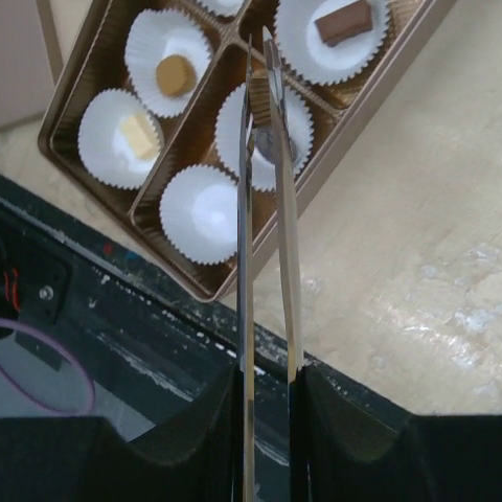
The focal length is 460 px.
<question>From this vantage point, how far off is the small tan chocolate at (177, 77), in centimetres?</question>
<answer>34.4 cm</answer>
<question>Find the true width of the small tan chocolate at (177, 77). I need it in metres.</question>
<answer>0.030 m</answer>
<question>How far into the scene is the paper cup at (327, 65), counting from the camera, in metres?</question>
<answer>0.314 m</answer>
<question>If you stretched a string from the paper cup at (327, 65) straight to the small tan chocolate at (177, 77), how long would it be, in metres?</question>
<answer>0.115 m</answer>
